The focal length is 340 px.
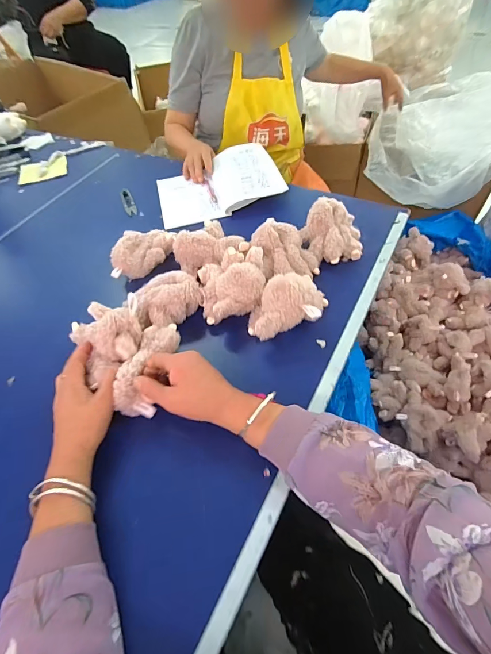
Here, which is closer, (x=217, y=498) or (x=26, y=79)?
(x=217, y=498)

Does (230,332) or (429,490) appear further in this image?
(230,332)

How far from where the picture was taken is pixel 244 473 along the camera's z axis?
16.22 inches

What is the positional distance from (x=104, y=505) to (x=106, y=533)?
0.092 feet

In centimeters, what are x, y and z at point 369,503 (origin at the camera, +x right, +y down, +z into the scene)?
(12.0, 17.0, 33.0)

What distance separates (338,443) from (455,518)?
0.373ft

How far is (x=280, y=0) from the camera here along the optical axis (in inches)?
30.88

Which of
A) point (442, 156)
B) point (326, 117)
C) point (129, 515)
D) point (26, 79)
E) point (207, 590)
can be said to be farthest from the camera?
point (26, 79)

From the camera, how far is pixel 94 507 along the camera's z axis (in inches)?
15.18

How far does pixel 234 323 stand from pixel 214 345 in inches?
1.86

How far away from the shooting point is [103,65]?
1948 millimetres

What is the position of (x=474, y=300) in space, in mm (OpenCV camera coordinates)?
(660, -77, 988)

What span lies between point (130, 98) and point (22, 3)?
1083mm

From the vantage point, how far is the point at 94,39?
74.02 inches

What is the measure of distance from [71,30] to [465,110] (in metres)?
2.021

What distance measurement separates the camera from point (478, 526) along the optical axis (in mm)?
263

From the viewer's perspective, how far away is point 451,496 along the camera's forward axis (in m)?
0.296

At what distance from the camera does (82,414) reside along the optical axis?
42.0 cm

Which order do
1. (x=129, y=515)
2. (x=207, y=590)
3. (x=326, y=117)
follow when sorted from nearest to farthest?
(x=207, y=590), (x=129, y=515), (x=326, y=117)

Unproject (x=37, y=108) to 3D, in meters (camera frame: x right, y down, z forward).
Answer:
(-0.994, -1.043, 1.635)

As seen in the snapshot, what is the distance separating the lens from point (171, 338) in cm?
47.9

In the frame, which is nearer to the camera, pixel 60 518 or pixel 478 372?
pixel 60 518

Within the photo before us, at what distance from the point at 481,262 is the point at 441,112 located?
0.546 metres
